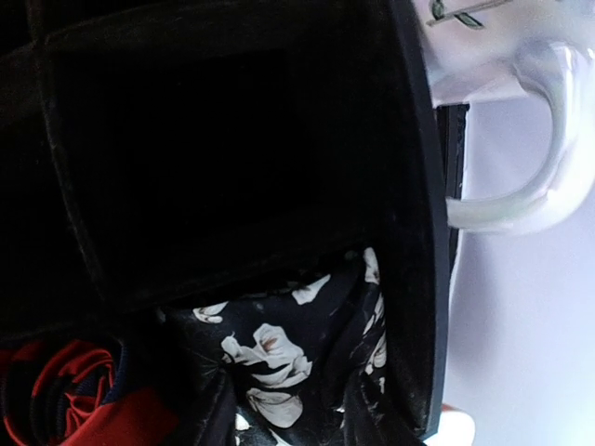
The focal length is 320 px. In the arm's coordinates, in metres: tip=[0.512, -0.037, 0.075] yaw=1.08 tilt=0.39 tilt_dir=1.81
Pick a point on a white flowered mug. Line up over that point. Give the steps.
White flowered mug: pixel (488, 48)
Spot straight below the gripper: (290, 385)
Error right in the image ~ 0.039 m
Error up in the image ~ 0.098 m
Image right, in the arm's axes = (cos(yaw), sin(yaw)) = (cos(1.08), sin(1.08)) = (0.471, 0.882)
Image up, in the arm's axes = (-sin(yaw), cos(yaw)) = (-0.882, 0.471)
Move = error right * image right + error up * image up = 0.039 * (0.471, 0.882) + 0.098 * (-0.882, 0.471) = (-0.068, 0.081) m
Target = tip + move = (0.512, -0.037) + (-0.068, 0.081) = (0.444, 0.044) m
Length of the move = sqrt((-0.068)**2 + 0.081**2) = 0.106 m
Lined up before the move (within 0.02 m)? 0.106 >= 0.02, so no
